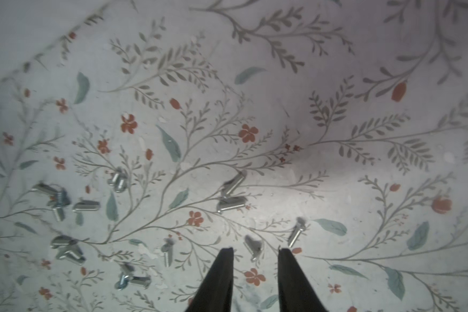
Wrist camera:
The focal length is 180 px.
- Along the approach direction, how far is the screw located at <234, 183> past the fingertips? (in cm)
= 5.8
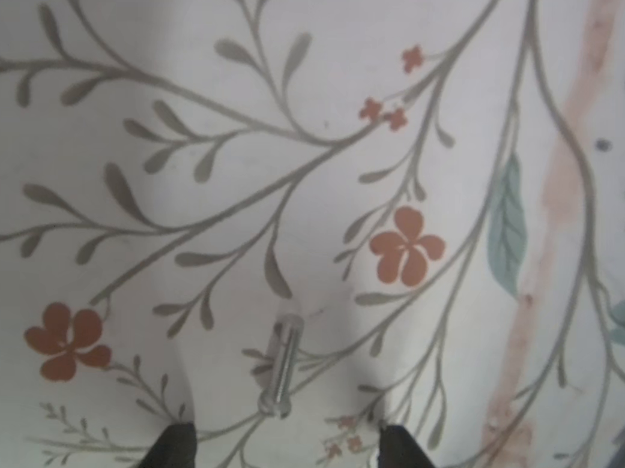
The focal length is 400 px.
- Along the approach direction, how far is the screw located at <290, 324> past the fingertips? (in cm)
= 0.9
